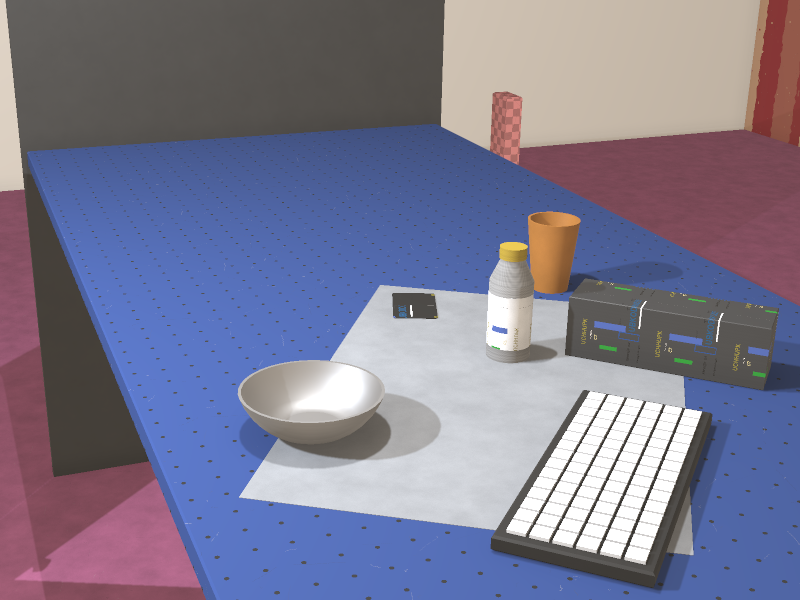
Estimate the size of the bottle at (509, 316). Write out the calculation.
True size ~ 13.3 cm
Endpoints: (507, 362), (513, 242)
Size in the image = sqrt((513 - 507)**2 + (362 - 242)**2) = 120 px
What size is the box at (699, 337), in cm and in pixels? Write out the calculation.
True size ~ 21.8 cm
Endpoints: (568, 318), (772, 349)
Size in the image = sqrt((772 - 568)**2 + (349 - 318)**2) = 206 px
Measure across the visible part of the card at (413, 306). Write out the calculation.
True size ~ 5.2 cm
Endpoints: (393, 306), (435, 306)
Size in the image = 435 - 393 = 42 px
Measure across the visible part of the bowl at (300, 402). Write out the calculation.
True size ~ 13.2 cm
Endpoints: (241, 402), (380, 402)
Size in the image = 380 - 241 = 139 px
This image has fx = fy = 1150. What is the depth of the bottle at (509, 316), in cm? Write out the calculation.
Distance from the camera = focal length * true size / size in the image = 1150 * 13.3 / 120 = 127.5 cm
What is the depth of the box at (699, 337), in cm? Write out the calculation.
Distance from the camera = focal length * true size / size in the image = 1150 * 21.8 / 206 = 121.7 cm
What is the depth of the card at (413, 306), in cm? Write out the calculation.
Distance from the camera = focal length * true size / size in the image = 1150 * 5.2 / 42 = 142.4 cm
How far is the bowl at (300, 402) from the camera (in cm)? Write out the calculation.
Distance from the camera = focal length * true size / size in the image = 1150 * 13.2 / 139 = 109.2 cm
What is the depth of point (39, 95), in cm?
210.9
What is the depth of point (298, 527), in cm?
94.2
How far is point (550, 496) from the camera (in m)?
0.97
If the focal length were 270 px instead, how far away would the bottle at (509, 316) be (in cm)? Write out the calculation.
Distance from the camera = focal length * true size / size in the image = 270 * 13.3 / 120 = 29.9 cm
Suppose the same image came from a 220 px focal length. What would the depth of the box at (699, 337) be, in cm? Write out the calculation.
Distance from the camera = focal length * true size / size in the image = 220 * 21.8 / 206 = 23.3 cm
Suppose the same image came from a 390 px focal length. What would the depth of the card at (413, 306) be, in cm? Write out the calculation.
Distance from the camera = focal length * true size / size in the image = 390 * 5.2 / 42 = 48.3 cm
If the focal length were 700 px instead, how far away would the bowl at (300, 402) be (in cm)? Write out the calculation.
Distance from the camera = focal length * true size / size in the image = 700 * 13.2 / 139 = 66.5 cm
